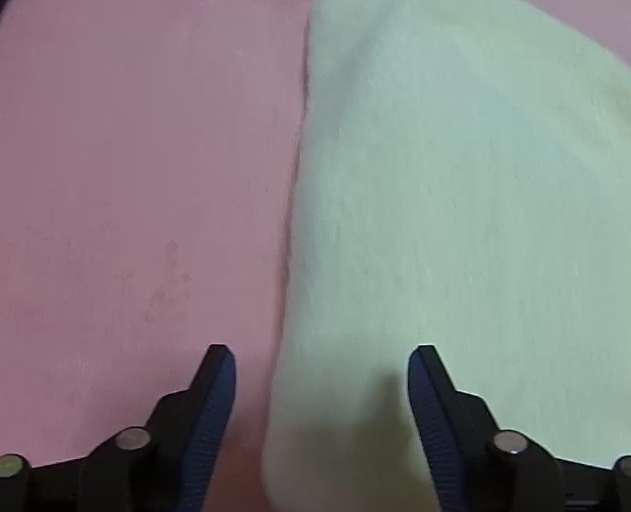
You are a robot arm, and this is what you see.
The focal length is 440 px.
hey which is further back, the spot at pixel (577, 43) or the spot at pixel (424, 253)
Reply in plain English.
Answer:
The spot at pixel (577, 43) is further away.
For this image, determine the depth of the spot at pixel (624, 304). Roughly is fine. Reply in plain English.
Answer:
It's about 186 millimetres away.
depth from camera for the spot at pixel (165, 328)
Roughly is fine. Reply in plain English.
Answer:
The spot at pixel (165, 328) sits about 215 millimetres away.
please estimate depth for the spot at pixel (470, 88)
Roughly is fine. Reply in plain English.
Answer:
About 206 millimetres.
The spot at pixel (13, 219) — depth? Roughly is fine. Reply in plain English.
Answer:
Depth: 222 millimetres.
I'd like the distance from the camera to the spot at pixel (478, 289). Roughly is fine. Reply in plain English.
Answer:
Estimated at 176 millimetres.
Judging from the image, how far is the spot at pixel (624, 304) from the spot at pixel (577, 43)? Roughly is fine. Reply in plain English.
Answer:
It's about 172 millimetres.
